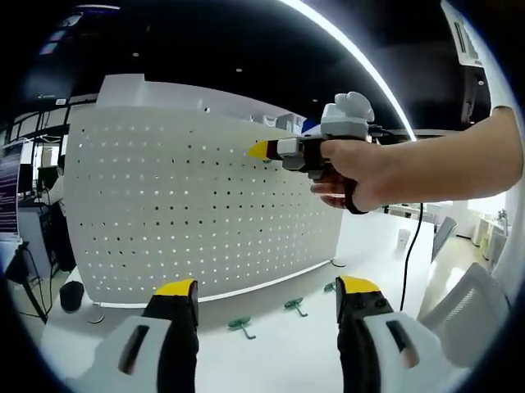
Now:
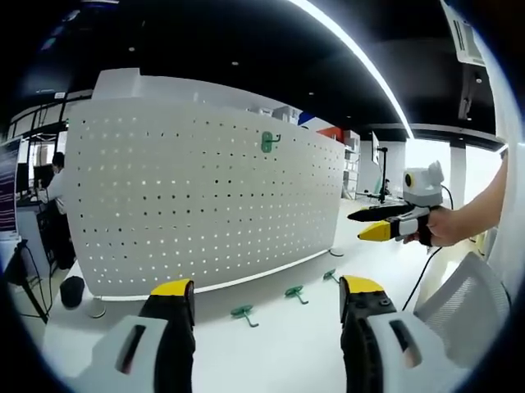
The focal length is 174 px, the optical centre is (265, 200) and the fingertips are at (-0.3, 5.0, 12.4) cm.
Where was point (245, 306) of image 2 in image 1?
[242, 318]
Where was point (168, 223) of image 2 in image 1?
[169, 234]
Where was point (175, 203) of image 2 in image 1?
[176, 214]
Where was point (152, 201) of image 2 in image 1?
[152, 211]
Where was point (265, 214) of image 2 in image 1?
[265, 226]
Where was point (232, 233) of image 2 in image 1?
[232, 245]
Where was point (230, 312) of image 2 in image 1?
[228, 324]
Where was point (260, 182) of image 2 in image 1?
[261, 192]
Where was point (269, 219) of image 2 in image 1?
[269, 230]
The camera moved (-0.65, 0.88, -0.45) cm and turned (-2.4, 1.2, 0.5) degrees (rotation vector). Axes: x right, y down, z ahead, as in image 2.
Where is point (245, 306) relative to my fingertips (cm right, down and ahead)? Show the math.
Match in image 1: (242, 318)
Lens distortion: too large to triangulate
Depth by eye: about 27.4 cm
Right of the camera: about -3.6 cm
Down from the camera: about 19.5 cm
Offset = (right, down, depth) - fingertips = (-3.6, 19.5, 27.4) - (-0.3, 5.0, 12.4) = (-3.3, 14.5, 15.0) cm
Between the fingers? no
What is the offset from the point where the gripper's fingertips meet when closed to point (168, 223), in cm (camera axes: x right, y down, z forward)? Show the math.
Match in image 1: (169, 234)
Lens distortion: too large to triangulate
Depth by eye: about 26.3 cm
Right of the camera: about -16.5 cm
Down from the camera: about 4.1 cm
Offset = (right, down, depth) - fingertips = (-16.5, 4.1, 26.3) - (-0.3, 5.0, 12.4) = (-16.2, -0.9, 13.9) cm
Between the fingers? no
